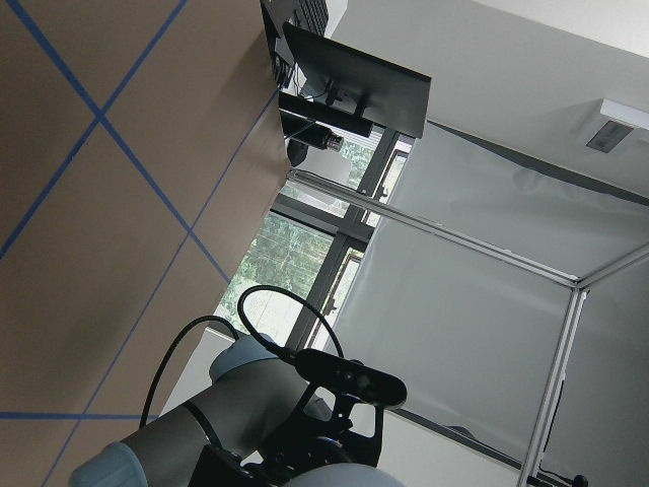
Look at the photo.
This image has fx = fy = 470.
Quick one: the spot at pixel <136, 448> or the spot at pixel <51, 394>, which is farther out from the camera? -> spot at pixel <51, 394>
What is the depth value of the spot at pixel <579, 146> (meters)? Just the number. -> 2.65
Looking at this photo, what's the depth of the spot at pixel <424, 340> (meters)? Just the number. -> 2.60
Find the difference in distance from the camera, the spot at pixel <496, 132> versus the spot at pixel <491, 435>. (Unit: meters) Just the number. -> 0.39
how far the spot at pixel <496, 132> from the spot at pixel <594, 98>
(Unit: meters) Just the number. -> 0.61
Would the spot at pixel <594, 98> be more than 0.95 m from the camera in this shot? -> Yes.
